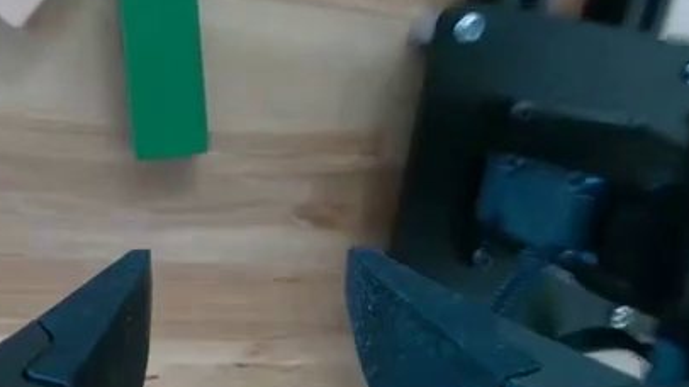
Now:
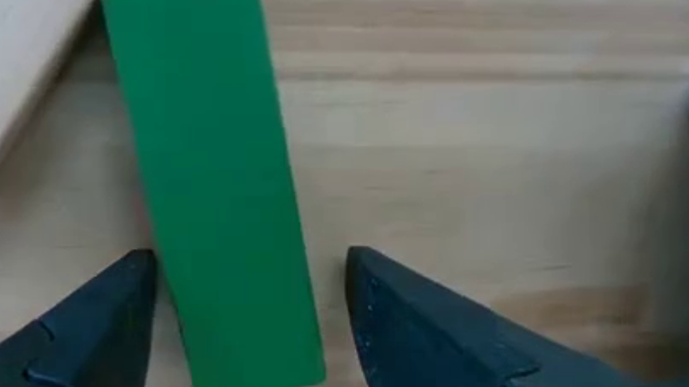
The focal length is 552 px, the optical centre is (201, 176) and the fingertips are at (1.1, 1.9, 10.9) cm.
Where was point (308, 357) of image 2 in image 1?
[199, 137]
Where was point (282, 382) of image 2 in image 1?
[184, 150]
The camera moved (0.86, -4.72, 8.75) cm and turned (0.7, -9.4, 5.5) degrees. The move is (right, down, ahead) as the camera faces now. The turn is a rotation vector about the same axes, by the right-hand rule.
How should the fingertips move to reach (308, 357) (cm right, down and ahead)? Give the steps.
Same point in image 1: (199, 137)
Lens distortion: small
Without the rotation = (199, 137) rotated by (-0.7, 9.4, -5.5) degrees = (287, 139)
Parallax in y = 139 − 357 = -218 px
Pixels from centre = 139 − 176 = -37 px
Depth = (focal length × move down − pixels from centre × move ahead) ÷ parallax = (552 × (-4.72) − (-37) × 8.75) ÷ (-218) = (-2605.44 − (-323.75)) ÷ (-218) = -2281.69 ÷ (-218) = 10.5 cm
Right of the camera = (x − centre x) × depth ÷ focal length = (308 − 201) × 10.5 ÷ 552 = 2.0 cm
Down from the camera = (y − centre y) × depth ÷ focal length = (357 − 176) × 10.5 ÷ 552 = 3.4 cm
From the fingertips = (right, down, depth) − fingertips = (2.0, 3.4, 10.5) − (1.1, 1.9, 10.9) = (0.9, 1.5, -0.4) cm
Would closing now pinch that exact spot? maybe
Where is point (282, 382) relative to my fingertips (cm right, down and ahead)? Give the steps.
Same point in image 1: (184, 150)
Lens distortion: small
Without the rotation = (184, 150) rotated by (-0.7, 9.4, -5.5) degrees = (273, 154)
Parallax in y = 154 − 382 = -228 px
Pixels from centre = 154 − 176 = -22 px
Depth = (focal length × move down − pixels from centre × move ahead) ÷ parallax = (552 × (-4.72) − (-22) × 8.75) ÷ (-228) = (-2605.44 − (-192.5)) ÷ (-228) = -2412.94 ÷ (-228) = 10.6 cm
Right of the camera = (x − centre x) × depth ÷ focal length = (282 − 201) × 10.6 ÷ 552 = 1.6 cm
Down from the camera = (y − centre y) × depth ÷ focal length = (382 − 176) × 10.6 ÷ 552 = 4.0 cm
From the fingertips = (right, down, depth) − fingertips = (1.6, 4.0, 10.6) − (1.1, 1.9, 10.9) = (0.5, 2.1, -0.3) cm
Would closing now pinch that exact spot? no
